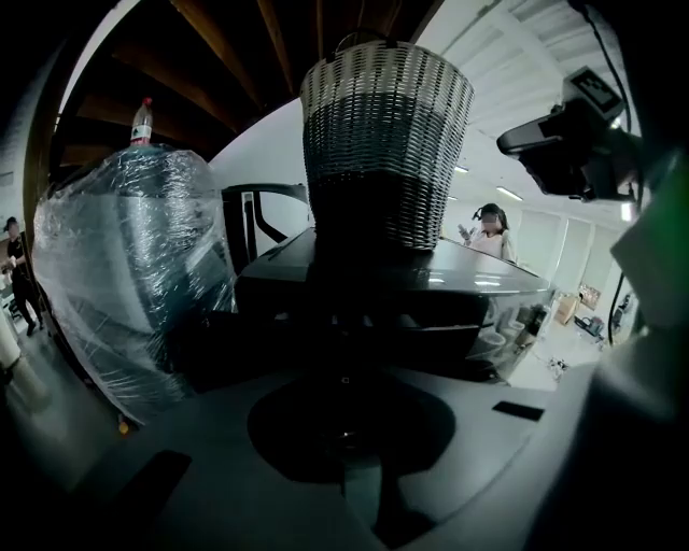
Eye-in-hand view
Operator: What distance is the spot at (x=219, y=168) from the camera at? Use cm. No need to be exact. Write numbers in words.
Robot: one hundred seventeen centimetres
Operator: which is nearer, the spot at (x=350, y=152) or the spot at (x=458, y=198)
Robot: the spot at (x=350, y=152)
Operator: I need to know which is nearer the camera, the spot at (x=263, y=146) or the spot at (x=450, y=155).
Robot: the spot at (x=450, y=155)
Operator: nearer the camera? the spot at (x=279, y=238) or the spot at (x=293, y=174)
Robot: the spot at (x=279, y=238)
